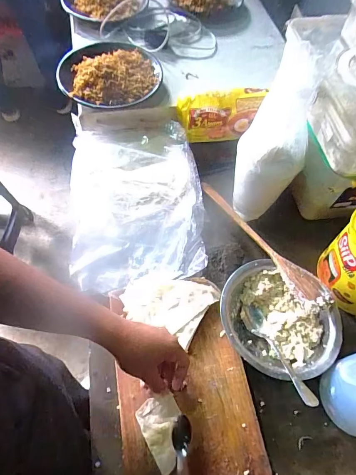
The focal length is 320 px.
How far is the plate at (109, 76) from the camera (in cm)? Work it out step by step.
Endpoints: (56, 75), (163, 75)
Actual size ≈ 22.7 cm
Apparent size = 163 − 56 = 107 px
Depth = focal length × actual size / apparent size = 320 × 22.7 / 107 = 67.9 cm
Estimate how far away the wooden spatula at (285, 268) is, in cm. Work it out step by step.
Endpoints: (202, 188), (333, 302)
Actual size ≈ 31.2 cm
Apparent size = √((333 − 202)² + (302 − 188)²) = 174 px
Depth = focal length × actual size / apparent size = 320 × 31.2 / 174 = 57.4 cm
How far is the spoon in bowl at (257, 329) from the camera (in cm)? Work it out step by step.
Endpoints: (245, 306), (310, 407)
Actual size ≈ 18.4 cm
Apparent size = √((310 − 245)² + (407 − 306)²) = 120 px
Depth = focal length × actual size / apparent size = 320 × 18.4 / 120 = 49.1 cm
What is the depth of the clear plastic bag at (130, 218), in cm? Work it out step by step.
Endpoints: (121, 129), (121, 289)
Actual size ≈ 30.5 cm
Apparent size = 289 − 129 = 160 px
Depth = focal length × actual size / apparent size = 320 × 30.5 / 160 = 61.0 cm
